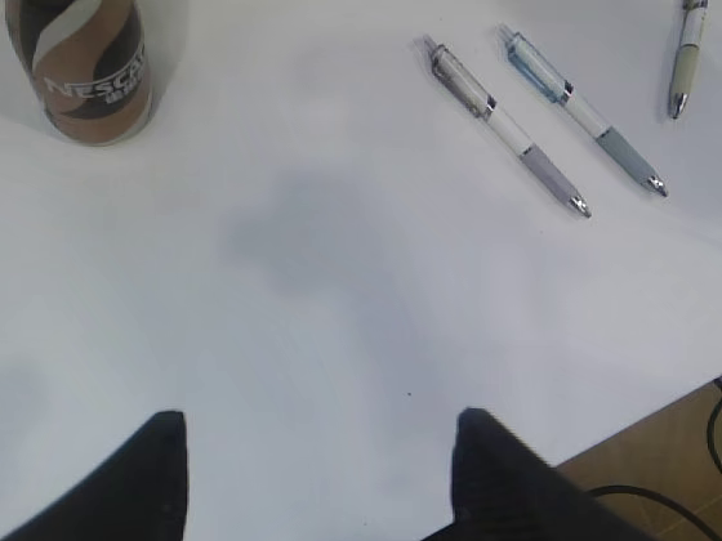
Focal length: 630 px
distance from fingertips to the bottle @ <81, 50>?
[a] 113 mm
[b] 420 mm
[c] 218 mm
[c] 218 mm
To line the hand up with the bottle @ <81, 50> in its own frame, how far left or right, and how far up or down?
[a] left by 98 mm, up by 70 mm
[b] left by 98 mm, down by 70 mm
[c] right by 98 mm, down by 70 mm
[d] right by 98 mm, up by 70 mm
[a] left by 98 mm, up by 70 mm
